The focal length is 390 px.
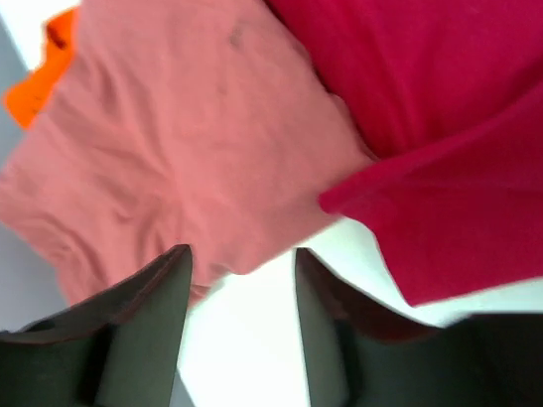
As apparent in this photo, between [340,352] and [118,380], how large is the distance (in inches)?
1.64

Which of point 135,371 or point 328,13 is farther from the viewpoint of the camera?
point 328,13

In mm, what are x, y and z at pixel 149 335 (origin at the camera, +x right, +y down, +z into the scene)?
(-29, 31, 90)

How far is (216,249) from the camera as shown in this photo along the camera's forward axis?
236 millimetres

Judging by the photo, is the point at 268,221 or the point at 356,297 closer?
the point at 356,297

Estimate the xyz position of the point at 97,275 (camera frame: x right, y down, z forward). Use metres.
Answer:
(-0.145, 0.060, 0.317)

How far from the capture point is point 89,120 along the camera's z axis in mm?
267

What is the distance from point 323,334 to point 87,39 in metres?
0.23

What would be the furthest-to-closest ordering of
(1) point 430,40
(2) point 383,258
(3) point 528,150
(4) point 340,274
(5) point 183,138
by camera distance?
1. (4) point 340,274
2. (5) point 183,138
3. (2) point 383,258
4. (1) point 430,40
5. (3) point 528,150

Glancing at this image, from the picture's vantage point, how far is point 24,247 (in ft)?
1.19

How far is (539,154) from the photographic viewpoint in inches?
6.35

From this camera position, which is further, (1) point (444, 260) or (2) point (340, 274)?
(2) point (340, 274)

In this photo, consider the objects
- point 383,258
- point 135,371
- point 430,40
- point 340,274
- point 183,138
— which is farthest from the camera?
point 340,274

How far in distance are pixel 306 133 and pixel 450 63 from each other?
72 mm

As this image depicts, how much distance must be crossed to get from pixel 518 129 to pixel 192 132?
0.16 meters

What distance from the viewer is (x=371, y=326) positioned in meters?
0.07

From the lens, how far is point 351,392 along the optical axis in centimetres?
6.6

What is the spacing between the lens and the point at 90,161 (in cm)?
27.6

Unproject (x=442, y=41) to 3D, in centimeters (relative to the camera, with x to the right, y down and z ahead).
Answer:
(7.7, -7.4, 17.9)

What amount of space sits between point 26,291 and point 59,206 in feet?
0.35

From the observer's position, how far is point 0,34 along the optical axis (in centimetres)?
39.2

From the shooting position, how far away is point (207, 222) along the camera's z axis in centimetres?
23.5

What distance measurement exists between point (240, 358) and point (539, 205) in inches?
9.87
